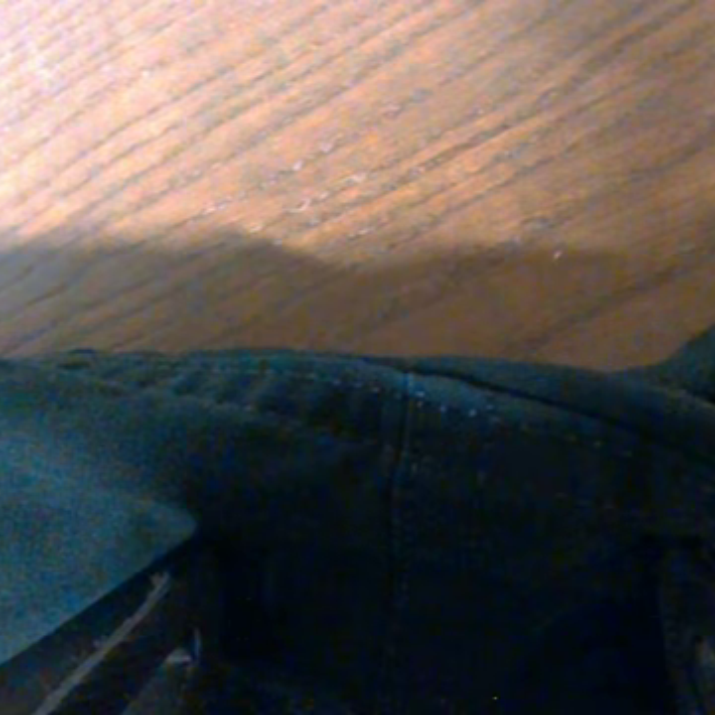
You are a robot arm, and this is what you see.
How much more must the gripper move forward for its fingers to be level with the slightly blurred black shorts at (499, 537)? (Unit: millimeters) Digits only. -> 7
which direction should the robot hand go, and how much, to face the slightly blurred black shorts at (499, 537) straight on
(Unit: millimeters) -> 10 right / 4 up
